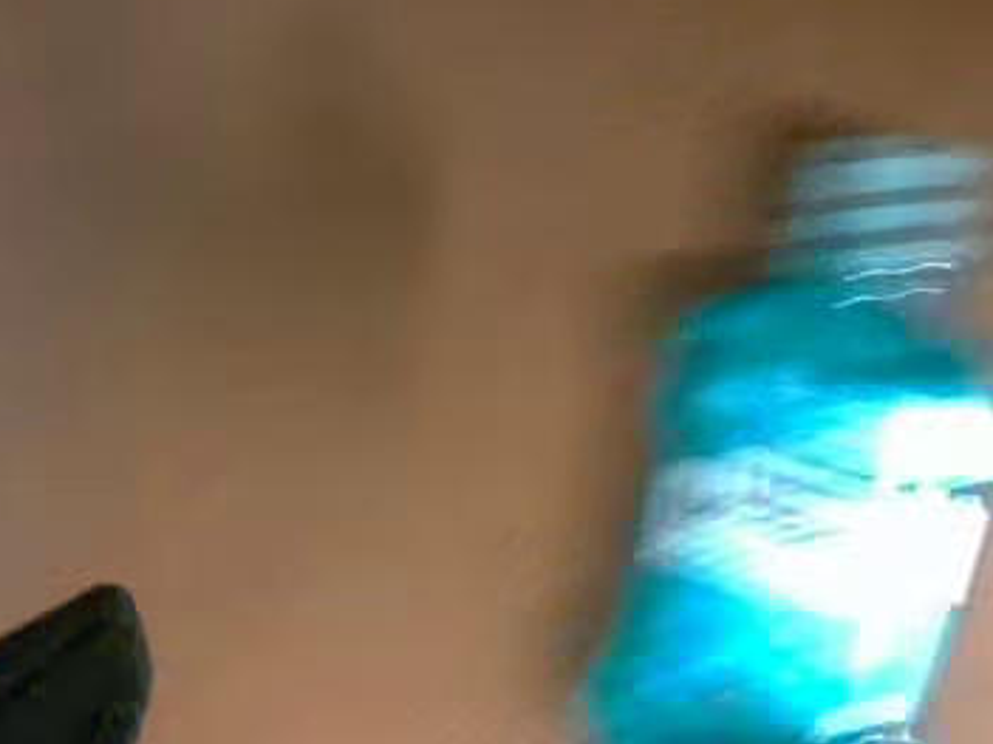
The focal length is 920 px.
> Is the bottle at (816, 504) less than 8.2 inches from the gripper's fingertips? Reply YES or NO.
YES
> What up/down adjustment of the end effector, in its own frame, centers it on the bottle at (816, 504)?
down 2.2 inches
